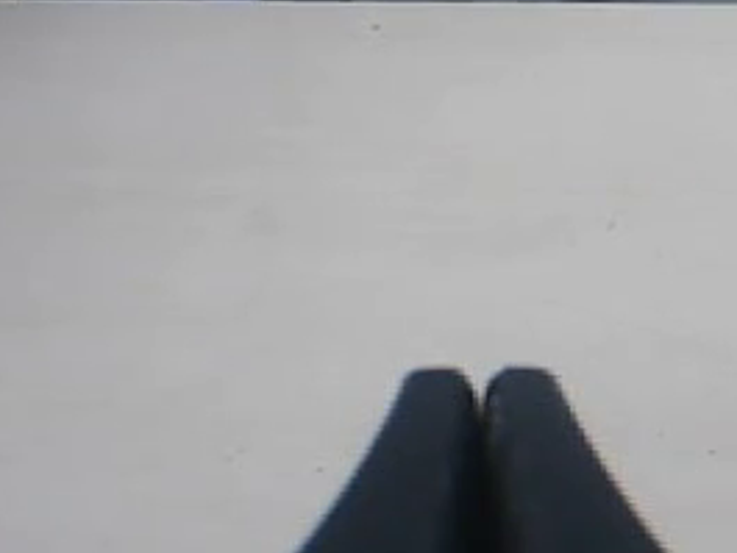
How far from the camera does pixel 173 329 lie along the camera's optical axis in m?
0.49

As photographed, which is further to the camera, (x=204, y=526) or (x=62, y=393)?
(x=62, y=393)

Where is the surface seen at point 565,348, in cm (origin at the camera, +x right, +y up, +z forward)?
(6.6, -2.4, 45.8)

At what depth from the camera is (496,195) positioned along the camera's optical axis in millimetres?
543

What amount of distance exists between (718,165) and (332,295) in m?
0.17

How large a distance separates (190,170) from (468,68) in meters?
0.14

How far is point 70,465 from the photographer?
440 mm

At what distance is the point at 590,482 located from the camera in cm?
9.7

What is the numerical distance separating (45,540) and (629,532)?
34.7 centimetres

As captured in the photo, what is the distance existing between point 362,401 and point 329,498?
44mm

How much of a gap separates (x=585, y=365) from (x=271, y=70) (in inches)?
10.65

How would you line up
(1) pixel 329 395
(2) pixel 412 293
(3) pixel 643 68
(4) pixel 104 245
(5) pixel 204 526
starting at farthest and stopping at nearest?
(3) pixel 643 68 → (4) pixel 104 245 → (2) pixel 412 293 → (1) pixel 329 395 → (5) pixel 204 526

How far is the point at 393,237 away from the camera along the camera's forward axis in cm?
52.4

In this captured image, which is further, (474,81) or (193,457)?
(474,81)

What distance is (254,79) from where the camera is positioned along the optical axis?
2.143 ft

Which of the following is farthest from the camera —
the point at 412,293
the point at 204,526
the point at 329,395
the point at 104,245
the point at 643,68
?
the point at 643,68

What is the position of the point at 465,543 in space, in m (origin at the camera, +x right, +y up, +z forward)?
(0.007, -0.017, 0.093)

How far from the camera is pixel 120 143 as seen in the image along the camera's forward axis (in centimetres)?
61.4

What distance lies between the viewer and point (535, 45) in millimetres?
651

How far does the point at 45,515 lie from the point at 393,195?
0.19 metres

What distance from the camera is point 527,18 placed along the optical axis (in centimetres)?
67.9

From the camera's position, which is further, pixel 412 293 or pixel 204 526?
pixel 412 293

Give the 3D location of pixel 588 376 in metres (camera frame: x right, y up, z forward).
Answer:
(0.071, -0.032, 0.446)
